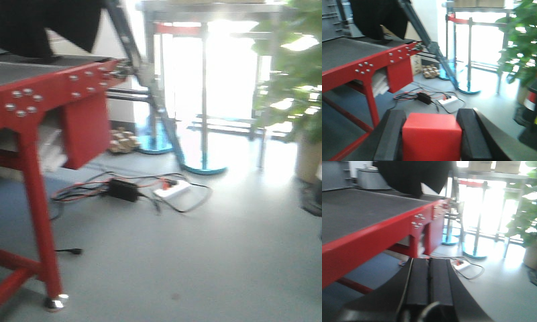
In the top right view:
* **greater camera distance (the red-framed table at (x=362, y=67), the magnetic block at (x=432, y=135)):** The red-framed table
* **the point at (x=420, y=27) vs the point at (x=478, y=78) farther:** The point at (x=478, y=78)
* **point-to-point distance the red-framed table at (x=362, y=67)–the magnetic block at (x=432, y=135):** 3.4 feet
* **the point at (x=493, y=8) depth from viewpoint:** 5.4 feet
